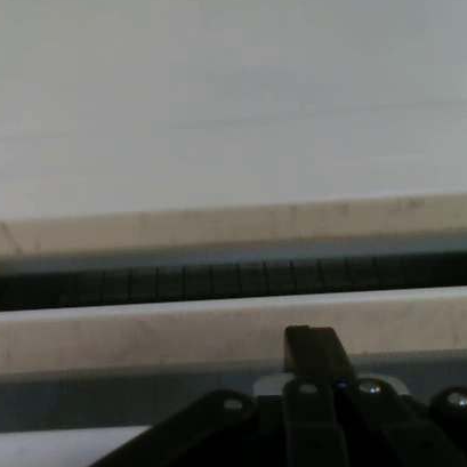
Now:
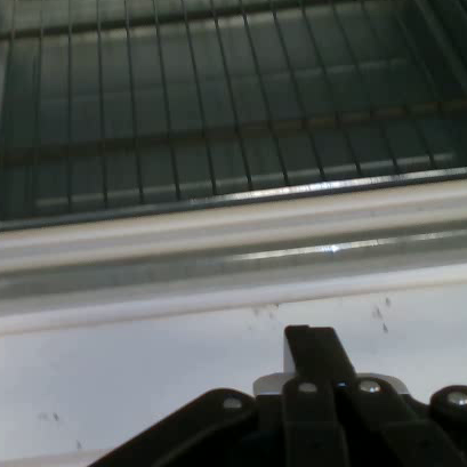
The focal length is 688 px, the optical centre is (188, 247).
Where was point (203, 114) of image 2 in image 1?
hidden
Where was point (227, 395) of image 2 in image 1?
on the gripper
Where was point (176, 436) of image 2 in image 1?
on the gripper
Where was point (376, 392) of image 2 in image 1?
on the gripper
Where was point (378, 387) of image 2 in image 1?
on the gripper
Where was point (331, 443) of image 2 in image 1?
on the gripper
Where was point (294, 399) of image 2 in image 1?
on the gripper
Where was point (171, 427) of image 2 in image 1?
on the gripper
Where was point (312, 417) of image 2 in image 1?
on the gripper
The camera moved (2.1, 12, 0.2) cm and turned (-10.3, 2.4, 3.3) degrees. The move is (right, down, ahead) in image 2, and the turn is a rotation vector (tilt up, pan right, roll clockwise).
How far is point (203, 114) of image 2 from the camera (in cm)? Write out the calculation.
Match in image 1: hidden, so can't triangulate
Depth by eye ≈ 48.1 cm
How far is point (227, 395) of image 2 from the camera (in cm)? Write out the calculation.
Match in image 1: it moves with the camera, so can't triangulate
Depth by eye ≈ 13.7 cm
